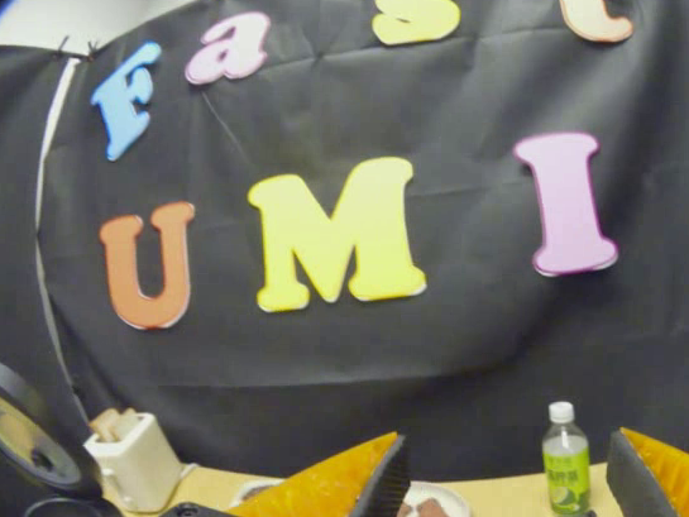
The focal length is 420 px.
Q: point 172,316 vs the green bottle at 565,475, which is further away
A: point 172,316
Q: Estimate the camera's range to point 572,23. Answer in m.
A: 0.714 m
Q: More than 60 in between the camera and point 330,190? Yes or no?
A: no
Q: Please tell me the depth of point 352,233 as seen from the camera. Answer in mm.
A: 838 mm
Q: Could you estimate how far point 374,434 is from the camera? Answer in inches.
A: 31.6 in
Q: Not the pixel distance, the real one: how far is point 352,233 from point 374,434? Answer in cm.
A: 48.1 cm
